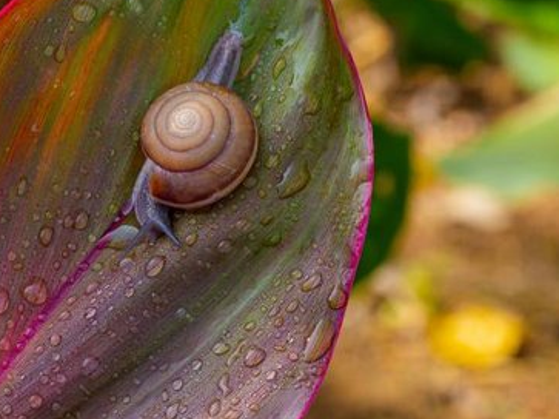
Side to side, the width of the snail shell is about 1.7 centimeters.
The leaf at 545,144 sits 77.3 centimeters from the camera.
